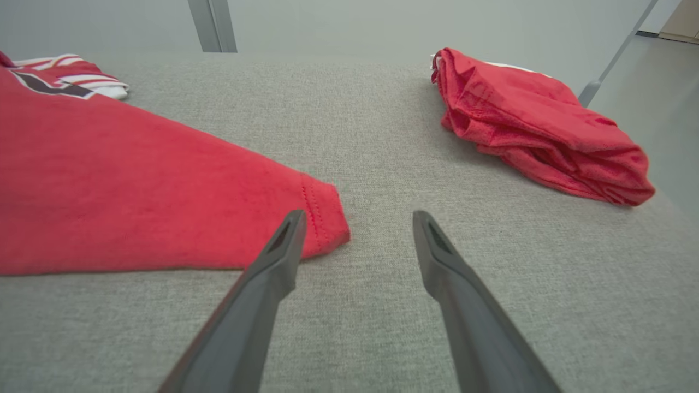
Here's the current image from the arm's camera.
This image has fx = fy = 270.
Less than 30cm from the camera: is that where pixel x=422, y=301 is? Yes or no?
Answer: yes
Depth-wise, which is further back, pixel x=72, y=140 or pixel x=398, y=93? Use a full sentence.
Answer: In terms of distance to the camera, between pixel x=72, y=140 and pixel x=398, y=93 the larger belongs to pixel x=398, y=93.
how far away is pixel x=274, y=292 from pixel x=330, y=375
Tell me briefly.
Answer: Between pixel x=330, y=375 and pixel x=274, y=292, the distance is 5.8cm.
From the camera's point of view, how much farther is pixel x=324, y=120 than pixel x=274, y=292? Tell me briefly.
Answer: The range offset of pixel x=324, y=120 beyond pixel x=274, y=292 is 14.4cm.
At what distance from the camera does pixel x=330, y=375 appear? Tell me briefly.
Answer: In camera coordinates, pixel x=330, y=375 has a depth of 11.1cm.
